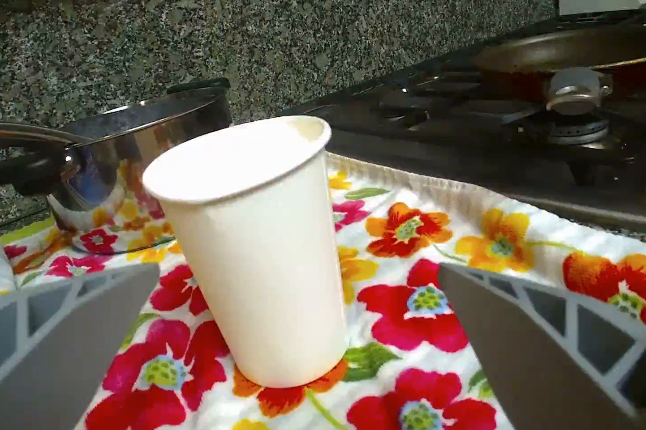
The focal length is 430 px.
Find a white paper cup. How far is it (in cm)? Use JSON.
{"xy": [243, 192], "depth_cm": 14.8}
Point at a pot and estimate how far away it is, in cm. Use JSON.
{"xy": [88, 164], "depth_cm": 33.3}
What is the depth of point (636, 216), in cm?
23.8
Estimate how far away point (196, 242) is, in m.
0.162
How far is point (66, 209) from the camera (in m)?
0.356
